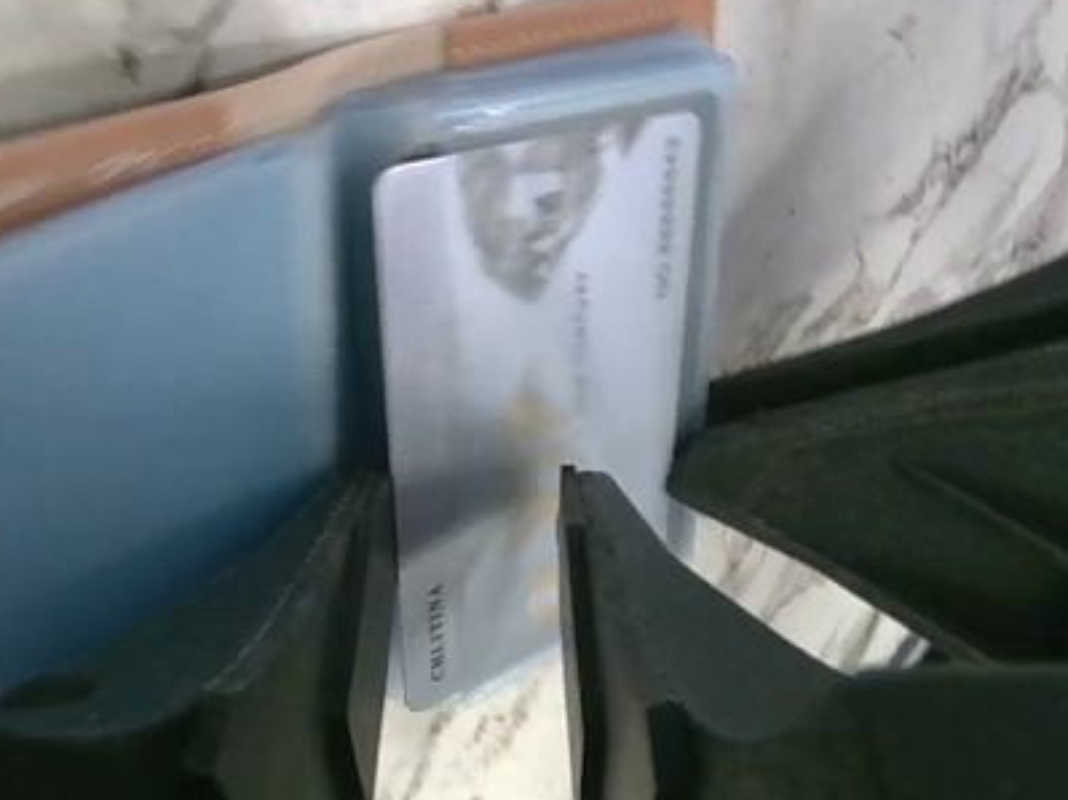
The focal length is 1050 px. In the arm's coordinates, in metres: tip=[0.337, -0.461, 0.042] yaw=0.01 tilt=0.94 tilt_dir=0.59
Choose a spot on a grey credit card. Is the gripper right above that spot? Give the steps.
Grey credit card: at (531, 260)
Spot straight below the gripper: (470, 489)
Error right in the picture ≈ 0.009 m
Error up in the picture ≈ 0.033 m
Picture right, in the arm's axes = (cos(yaw), sin(yaw)) = (cos(0.01), sin(0.01)) = (1.000, 0.010)
Picture up, in the arm's axes = (-sin(yaw), cos(yaw)) = (-0.010, 1.000)
Move = error right × picture right + error up × picture up = 0.009 × (1.000, 0.010) + 0.033 × (-0.010, 1.000) = (0.009, 0.033) m
Target = tip + move = (0.337, -0.461) + (0.009, 0.033) = (0.346, -0.428) m
Length of the move = √(0.009² + 0.033²) = 0.034 m
Lined up (within 0.02 m)? 0.034 ≥ 0.02, so no
